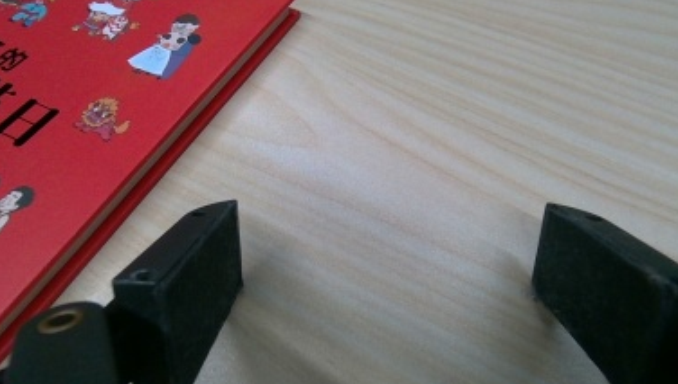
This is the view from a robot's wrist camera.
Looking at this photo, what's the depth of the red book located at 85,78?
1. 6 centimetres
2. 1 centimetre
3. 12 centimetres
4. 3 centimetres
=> 3. 12 centimetres
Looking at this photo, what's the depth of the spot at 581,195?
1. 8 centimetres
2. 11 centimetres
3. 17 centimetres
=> 2. 11 centimetres
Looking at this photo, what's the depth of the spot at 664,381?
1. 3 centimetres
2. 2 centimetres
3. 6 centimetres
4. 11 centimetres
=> 3. 6 centimetres
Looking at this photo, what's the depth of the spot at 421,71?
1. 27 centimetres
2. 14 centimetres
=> 2. 14 centimetres
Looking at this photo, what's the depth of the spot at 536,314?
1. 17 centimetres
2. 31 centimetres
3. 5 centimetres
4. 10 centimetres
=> 4. 10 centimetres
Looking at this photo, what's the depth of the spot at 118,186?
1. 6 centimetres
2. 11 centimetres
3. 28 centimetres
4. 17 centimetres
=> 2. 11 centimetres
